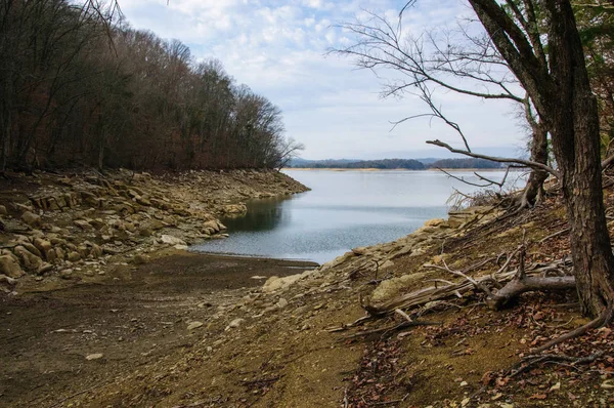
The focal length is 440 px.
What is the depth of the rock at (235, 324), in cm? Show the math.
Opposite edges: (226, 327), (244, 319)
Actual size ≈ 33.1 cm
Size in the image = √((244 - 226)² + (327 - 319)²) = 20 px
Depth = focal length · actual size / size in the image = 440 · 33.1 / 20 = 728.2 cm
